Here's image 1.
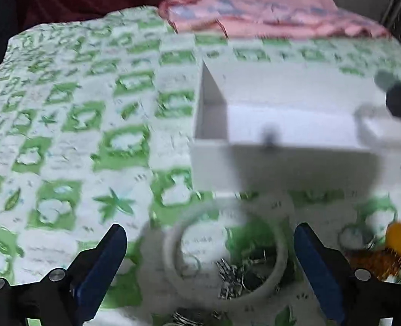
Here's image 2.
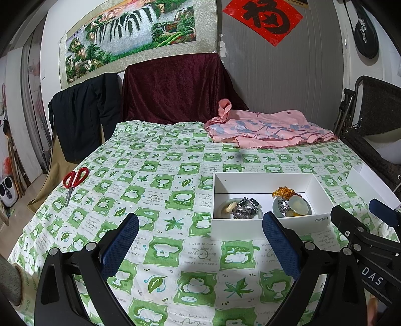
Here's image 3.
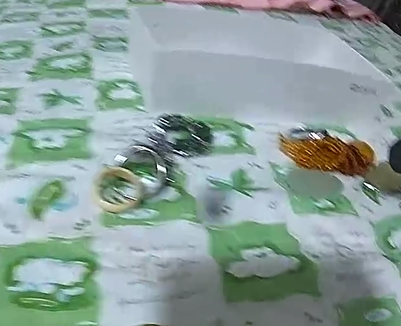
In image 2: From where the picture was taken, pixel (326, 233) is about 165 millimeters away.
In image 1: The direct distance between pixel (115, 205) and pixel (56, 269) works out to 76 millimeters.
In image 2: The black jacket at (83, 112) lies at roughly 619 millimeters from the camera.
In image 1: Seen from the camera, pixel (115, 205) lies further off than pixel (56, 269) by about 75 millimeters.
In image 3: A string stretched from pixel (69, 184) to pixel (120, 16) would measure 272 millimeters.
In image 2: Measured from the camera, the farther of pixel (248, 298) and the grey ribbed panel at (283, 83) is the grey ribbed panel at (283, 83).
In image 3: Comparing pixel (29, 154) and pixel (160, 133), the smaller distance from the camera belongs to pixel (29, 154).
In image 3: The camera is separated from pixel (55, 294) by 123 millimeters.
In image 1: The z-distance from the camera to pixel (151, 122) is 193 millimeters.
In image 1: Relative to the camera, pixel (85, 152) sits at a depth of 174 millimeters.
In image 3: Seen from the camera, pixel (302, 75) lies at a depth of 240 millimeters.
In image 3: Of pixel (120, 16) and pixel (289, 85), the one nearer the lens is pixel (289, 85).
